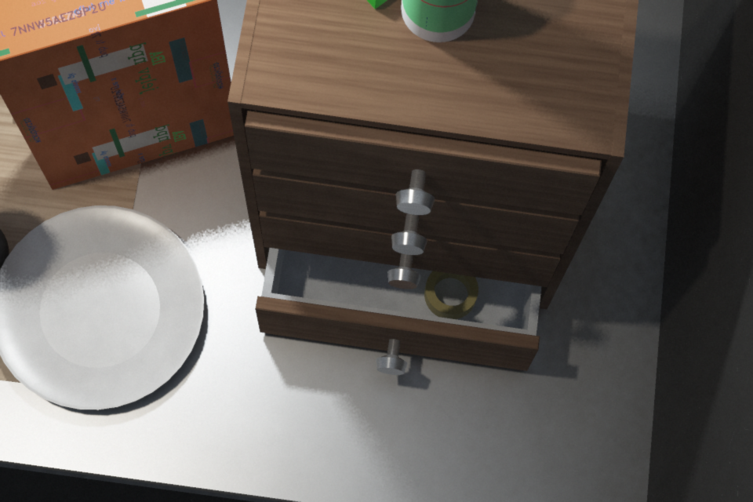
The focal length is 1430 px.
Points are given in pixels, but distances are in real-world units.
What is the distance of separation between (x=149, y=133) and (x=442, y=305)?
12.19 inches

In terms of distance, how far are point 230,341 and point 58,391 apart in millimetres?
159

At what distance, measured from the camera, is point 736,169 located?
1094mm

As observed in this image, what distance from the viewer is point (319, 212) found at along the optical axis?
112.7cm

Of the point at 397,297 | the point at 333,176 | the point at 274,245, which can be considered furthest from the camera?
the point at 397,297

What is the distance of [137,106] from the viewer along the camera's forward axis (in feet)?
4.081

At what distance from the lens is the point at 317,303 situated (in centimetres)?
124.4

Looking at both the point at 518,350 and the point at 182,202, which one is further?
the point at 182,202

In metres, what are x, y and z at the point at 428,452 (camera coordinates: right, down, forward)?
(0.047, 0.180, 1.282)

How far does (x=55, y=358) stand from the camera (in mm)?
1293

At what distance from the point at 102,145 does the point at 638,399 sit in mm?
539

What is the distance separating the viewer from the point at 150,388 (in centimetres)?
127.4

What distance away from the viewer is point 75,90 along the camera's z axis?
1.179m

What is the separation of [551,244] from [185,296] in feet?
1.203

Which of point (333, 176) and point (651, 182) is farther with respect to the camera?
point (651, 182)

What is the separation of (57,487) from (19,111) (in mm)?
957

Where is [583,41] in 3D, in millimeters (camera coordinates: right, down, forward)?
(144, -146, 994)

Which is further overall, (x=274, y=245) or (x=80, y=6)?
(x=274, y=245)

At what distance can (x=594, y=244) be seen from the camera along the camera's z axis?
1.347 meters

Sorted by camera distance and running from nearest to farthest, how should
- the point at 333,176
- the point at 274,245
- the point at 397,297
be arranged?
the point at 333,176 < the point at 274,245 < the point at 397,297

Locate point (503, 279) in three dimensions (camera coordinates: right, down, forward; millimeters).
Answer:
(109, 24, 1222)

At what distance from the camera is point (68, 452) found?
4.180 feet

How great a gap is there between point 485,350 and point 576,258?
15.5 cm
